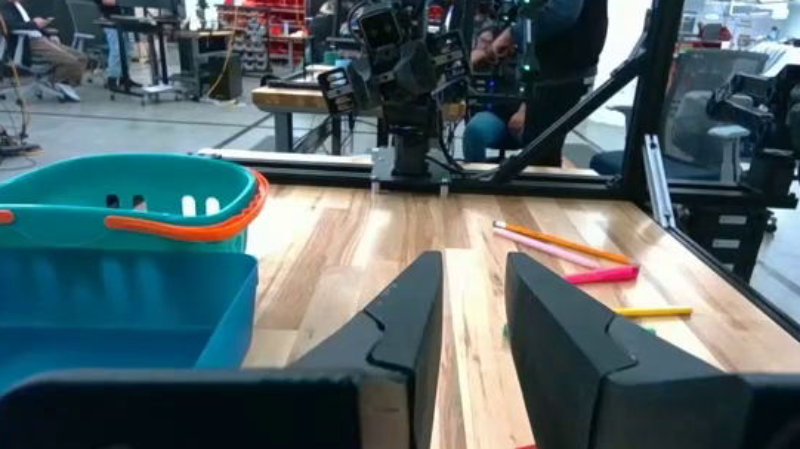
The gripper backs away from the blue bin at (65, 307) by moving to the right.
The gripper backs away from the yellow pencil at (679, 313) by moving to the left.
